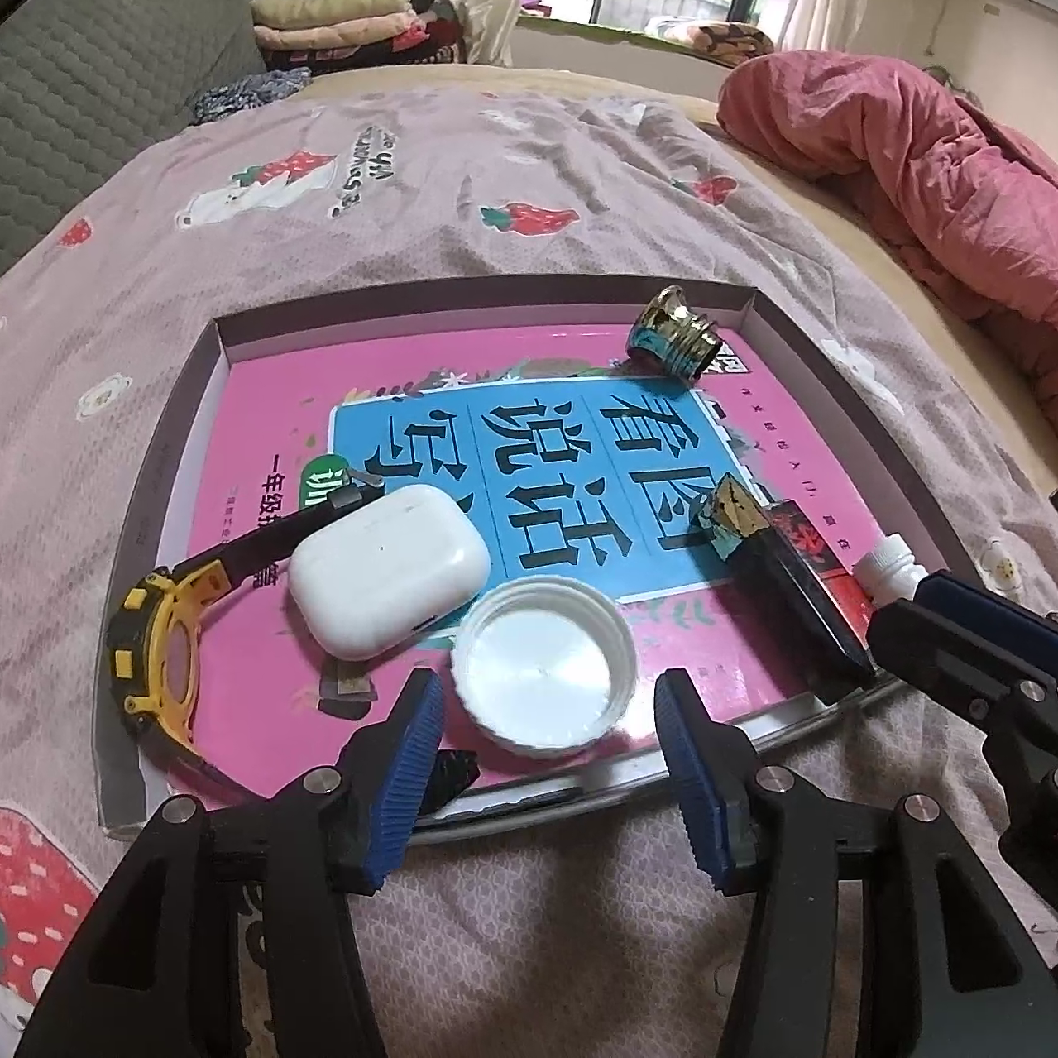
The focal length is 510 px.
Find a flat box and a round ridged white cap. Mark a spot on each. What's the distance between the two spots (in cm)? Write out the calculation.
Flat box: pixel (174, 412), depth ≈ 16.0 cm
Round ridged white cap: pixel (544, 666), depth ≈ 14.0 cm
Difference in the image plane ≈ 17.5 cm
Depth difference = 16.0 − 14.0 = 2.0 cm
Straight-line distance = √(difference in the image plane² + depth difference²) = √(17.5² + 2.0²) = 17.6 cm
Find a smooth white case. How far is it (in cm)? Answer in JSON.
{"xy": [390, 577], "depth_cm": 14.0}
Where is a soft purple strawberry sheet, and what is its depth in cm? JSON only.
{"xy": [414, 197], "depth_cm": 31.4}
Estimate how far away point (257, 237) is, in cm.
27.4
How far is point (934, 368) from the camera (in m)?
0.29
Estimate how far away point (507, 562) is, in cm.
16.9
